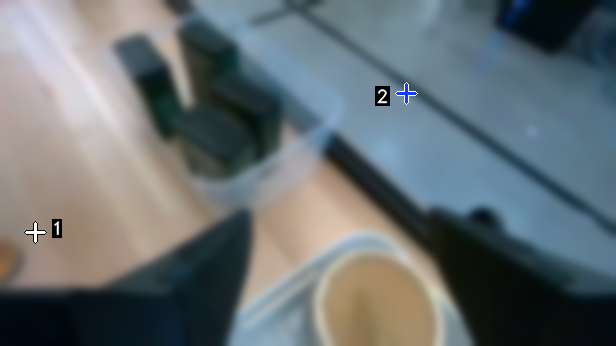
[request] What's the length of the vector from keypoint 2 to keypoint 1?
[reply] 179 cm
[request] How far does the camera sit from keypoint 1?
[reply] 26 cm
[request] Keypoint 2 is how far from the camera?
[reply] 178 cm
